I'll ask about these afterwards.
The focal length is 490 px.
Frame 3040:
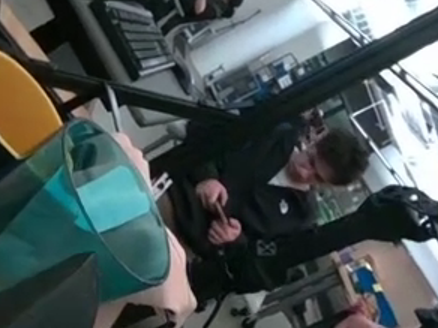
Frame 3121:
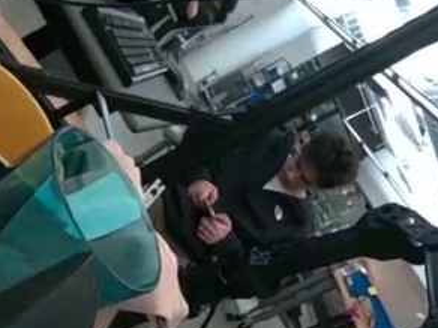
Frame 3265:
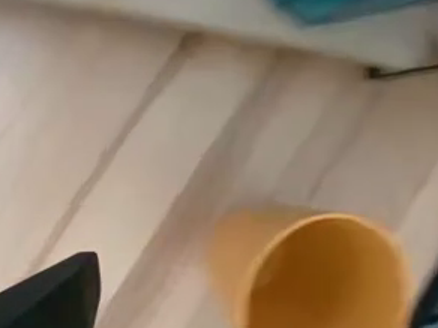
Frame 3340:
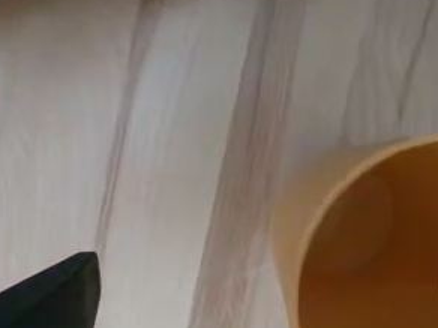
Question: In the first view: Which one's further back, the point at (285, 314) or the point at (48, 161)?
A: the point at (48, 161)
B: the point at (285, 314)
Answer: B

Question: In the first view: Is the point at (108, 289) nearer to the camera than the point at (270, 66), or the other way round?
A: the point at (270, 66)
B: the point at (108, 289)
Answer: B

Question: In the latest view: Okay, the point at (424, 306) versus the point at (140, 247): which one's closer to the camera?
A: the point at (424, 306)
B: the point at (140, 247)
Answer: A

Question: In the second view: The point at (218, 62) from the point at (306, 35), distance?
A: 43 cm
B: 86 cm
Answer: B

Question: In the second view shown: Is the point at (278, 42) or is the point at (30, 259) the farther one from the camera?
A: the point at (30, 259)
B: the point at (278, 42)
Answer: B

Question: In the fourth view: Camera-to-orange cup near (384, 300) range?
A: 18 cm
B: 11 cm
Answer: A

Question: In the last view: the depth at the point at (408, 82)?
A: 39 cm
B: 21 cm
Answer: B

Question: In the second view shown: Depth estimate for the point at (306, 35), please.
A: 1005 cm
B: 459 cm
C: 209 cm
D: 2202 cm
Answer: B

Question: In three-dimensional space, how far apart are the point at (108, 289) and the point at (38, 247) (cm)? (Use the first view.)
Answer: 4 cm.

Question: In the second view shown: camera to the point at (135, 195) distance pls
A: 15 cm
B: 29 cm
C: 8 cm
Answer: B

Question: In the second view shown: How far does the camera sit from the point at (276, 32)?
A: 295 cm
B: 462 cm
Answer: B

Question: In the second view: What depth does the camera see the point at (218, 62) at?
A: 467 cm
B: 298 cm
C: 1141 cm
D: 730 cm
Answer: A

